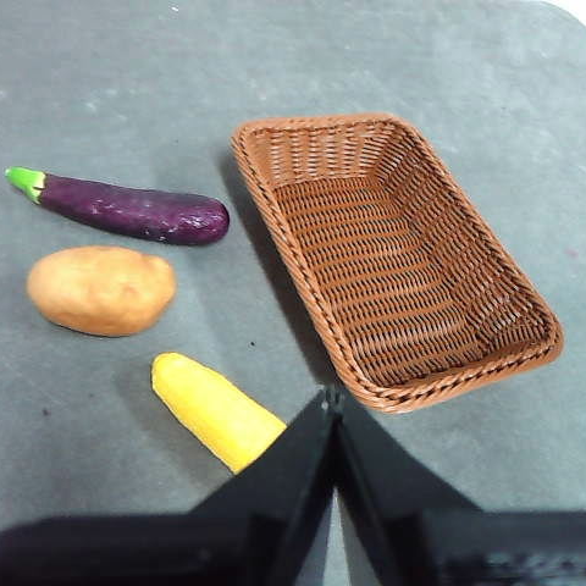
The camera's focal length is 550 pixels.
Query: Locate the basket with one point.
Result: <387, 267>
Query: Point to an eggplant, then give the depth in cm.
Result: <130, 211>, 43.6 cm
